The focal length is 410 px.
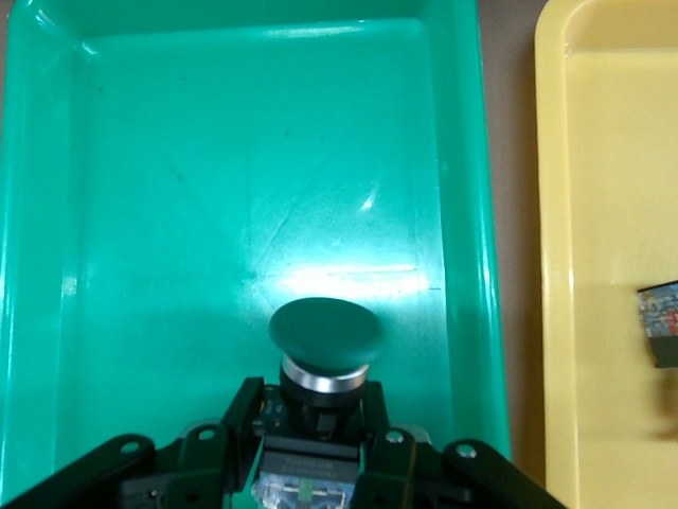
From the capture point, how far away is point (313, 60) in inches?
9.37

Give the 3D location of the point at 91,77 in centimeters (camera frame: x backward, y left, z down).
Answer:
(-24.1, 14.8, -10.6)

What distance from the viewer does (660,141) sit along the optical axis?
0.224 metres

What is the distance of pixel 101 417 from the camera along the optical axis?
0.219 meters

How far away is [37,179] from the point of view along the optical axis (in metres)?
0.219

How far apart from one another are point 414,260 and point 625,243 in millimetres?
113

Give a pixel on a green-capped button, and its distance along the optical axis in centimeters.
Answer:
(326,337), 13.1 centimeters

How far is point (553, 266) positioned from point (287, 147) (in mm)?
152

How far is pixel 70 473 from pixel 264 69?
215 millimetres

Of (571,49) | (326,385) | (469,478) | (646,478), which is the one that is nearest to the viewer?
(469,478)

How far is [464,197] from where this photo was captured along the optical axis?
21.0cm

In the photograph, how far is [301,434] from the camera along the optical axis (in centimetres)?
12.5

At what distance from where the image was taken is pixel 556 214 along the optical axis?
7.63 inches

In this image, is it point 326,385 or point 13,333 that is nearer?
point 326,385

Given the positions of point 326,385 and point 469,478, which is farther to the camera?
point 326,385

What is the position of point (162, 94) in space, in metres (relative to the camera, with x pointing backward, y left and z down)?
(-0.238, 0.105, -0.094)

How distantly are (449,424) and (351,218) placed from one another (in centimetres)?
12.0

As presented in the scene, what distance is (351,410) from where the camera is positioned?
13.0 cm
